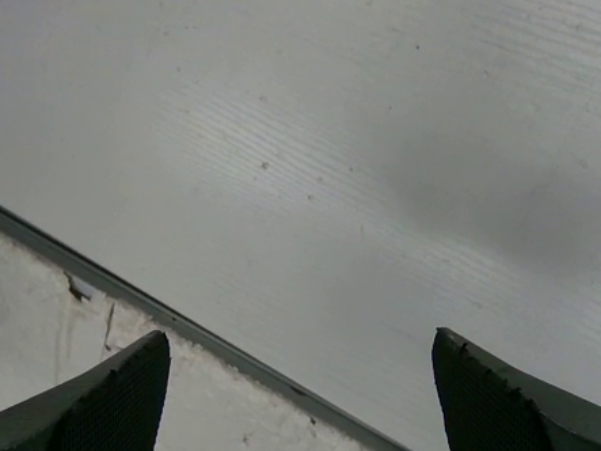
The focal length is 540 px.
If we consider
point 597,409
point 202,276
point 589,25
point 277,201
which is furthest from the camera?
point 202,276

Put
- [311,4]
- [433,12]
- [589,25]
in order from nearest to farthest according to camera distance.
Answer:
[589,25]
[433,12]
[311,4]

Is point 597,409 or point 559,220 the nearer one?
point 597,409

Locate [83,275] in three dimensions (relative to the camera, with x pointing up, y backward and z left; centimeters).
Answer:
(-3.5, -37.1, 15.1)

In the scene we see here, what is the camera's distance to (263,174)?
0.988 feet

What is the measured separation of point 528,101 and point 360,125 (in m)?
0.08

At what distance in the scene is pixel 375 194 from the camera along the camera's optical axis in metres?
0.28

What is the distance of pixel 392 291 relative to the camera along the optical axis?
0.28 meters

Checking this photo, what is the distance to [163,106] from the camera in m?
0.32

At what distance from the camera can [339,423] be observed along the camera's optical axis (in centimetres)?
31.1

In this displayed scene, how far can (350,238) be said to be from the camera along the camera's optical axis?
0.943ft

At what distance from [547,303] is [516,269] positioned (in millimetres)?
22

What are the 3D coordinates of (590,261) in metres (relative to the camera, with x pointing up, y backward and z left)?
(-0.016, -0.241, -0.133)

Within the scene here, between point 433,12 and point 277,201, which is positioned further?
point 277,201

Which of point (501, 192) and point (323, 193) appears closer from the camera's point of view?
point (501, 192)

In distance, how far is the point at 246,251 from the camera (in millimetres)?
316

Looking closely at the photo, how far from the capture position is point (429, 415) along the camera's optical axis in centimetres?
28.8

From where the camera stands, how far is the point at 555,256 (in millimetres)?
247

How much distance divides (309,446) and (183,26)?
0.836 feet

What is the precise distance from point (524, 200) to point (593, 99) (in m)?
0.05

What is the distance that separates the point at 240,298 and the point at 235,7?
16.3cm

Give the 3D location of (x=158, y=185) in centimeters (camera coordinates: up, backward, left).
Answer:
(2.4, -33.3, 8.8)

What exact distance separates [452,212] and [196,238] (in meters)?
0.15
